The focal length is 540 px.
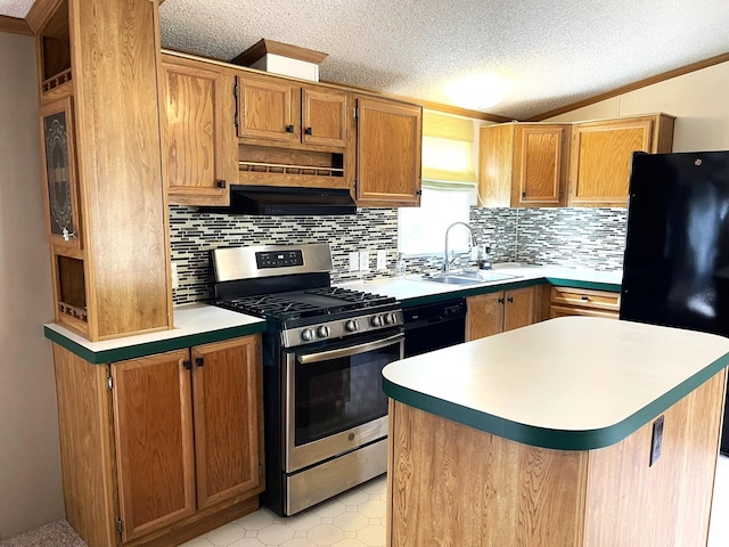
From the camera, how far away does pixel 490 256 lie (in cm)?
460

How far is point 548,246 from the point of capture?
472 centimetres

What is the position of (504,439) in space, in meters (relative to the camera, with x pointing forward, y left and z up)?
(1.27, -0.33, -0.39)

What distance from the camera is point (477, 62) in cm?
336

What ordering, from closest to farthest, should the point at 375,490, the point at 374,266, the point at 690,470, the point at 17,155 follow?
1. the point at 690,470
2. the point at 17,155
3. the point at 375,490
4. the point at 374,266

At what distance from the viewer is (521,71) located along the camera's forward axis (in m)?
3.58

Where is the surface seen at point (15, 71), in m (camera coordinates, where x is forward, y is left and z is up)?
(2.23, 1.45, 0.84)

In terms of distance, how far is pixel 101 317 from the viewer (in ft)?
6.68

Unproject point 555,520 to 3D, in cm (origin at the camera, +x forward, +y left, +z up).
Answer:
(121, -43, -56)

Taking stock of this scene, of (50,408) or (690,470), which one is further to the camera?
(50,408)

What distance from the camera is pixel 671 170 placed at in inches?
126

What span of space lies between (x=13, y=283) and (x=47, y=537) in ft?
3.69

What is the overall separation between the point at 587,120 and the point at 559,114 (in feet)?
0.85

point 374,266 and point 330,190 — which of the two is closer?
point 330,190

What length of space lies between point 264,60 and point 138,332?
1.48 meters

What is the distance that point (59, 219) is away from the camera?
2184 millimetres

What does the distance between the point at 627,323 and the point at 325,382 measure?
1358 mm

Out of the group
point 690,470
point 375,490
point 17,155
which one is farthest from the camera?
point 375,490

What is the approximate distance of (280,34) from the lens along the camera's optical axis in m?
2.63

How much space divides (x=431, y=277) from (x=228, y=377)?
2.02m

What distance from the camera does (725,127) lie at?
3.75 m

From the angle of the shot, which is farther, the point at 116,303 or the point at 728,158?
the point at 728,158

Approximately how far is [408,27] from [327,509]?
2.46m
